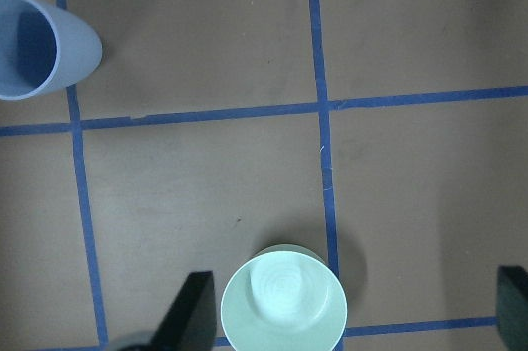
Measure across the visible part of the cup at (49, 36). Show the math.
True size ≈ 6.9 cm
Endpoints: (49, 4), (49, 92)
Size in pixels = 92 - 4 = 88 px
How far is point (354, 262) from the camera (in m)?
0.479
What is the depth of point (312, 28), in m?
0.450
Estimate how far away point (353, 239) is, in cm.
47.6
